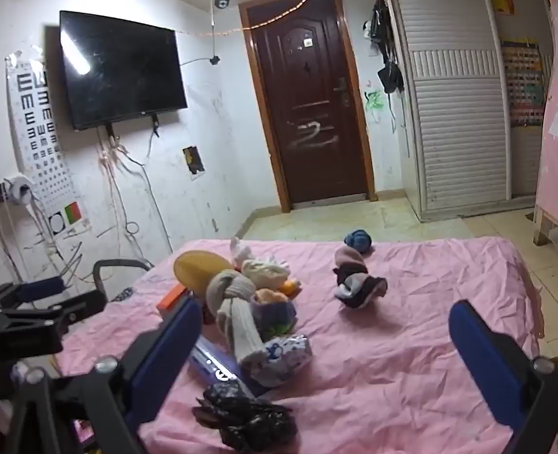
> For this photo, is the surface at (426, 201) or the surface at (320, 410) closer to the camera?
surface at (320, 410)
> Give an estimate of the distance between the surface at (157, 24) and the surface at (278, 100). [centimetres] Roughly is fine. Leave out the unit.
132
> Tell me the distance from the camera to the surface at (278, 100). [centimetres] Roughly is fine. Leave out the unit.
253
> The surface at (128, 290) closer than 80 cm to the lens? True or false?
True
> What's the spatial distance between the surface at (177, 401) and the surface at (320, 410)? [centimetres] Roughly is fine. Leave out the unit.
14
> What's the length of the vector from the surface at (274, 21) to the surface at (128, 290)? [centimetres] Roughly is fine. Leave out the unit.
262
